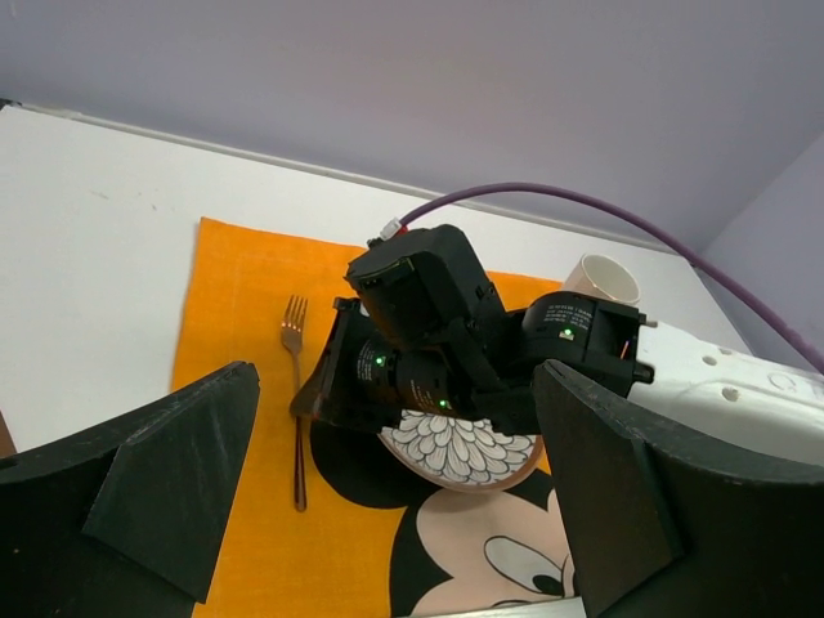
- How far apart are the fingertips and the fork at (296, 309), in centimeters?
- 40.6 cm
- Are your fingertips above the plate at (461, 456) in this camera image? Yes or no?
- Yes
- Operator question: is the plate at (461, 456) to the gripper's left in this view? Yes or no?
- No
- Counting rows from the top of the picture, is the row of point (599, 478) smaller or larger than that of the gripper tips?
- Larger
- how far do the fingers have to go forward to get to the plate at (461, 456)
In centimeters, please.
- 11.9 cm
